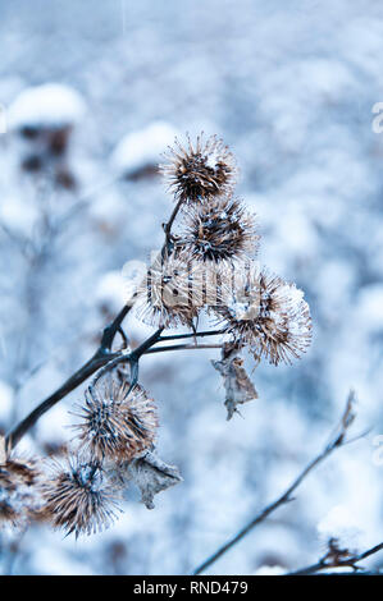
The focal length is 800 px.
Operator: Estimate depth: the thin branch near (92, 362).
Robot: About 27.2 centimeters from the camera.
Operator: Not the pixel distance, the real one: how far is the bare twig near (291, 489) from the dried leaf near (235, 381)?
Robot: They're about 4.1 centimeters apart.
Operator: From the camera, how far is the bare twig near (291, 489)?
Robot: Roughly 27.2 centimeters from the viewpoint.
